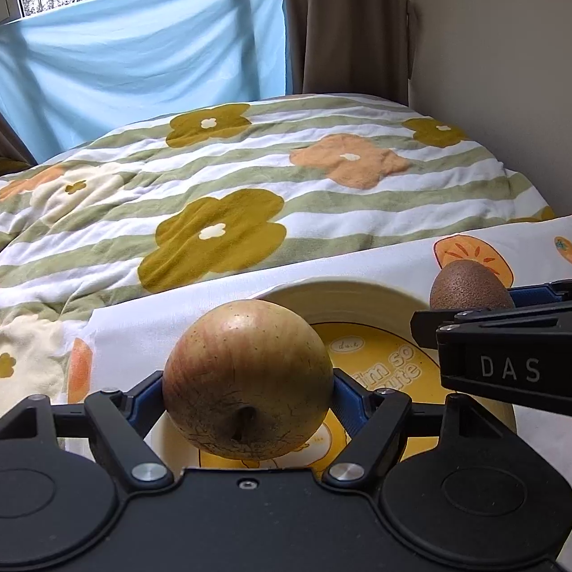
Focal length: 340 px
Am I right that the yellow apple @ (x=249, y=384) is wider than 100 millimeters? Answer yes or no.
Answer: no
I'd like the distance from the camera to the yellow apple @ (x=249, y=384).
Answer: Looks like 10.9 centimeters.
